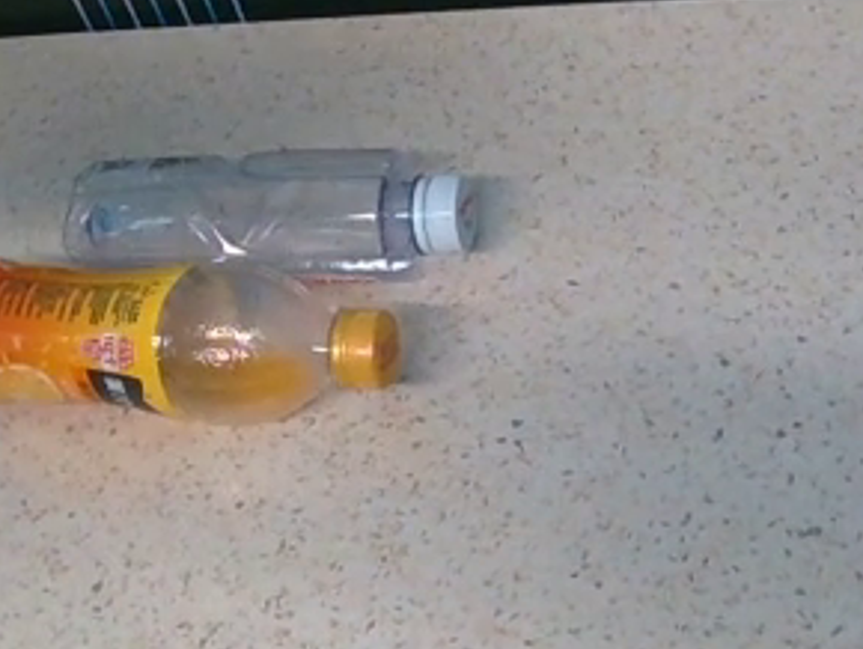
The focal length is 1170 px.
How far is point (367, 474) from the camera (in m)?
0.439
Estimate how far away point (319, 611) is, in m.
0.408
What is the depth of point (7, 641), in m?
0.441
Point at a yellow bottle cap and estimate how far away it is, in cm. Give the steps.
Location: (367, 349)
Endpoints: (366, 311), (366, 388)
Size in pixels = 388 - 311 = 77 px
Actual size: about 2.8 cm
Depth = focal length * actual size / size in pixels = 1170 * 2.8 / 77 = 42.5 cm
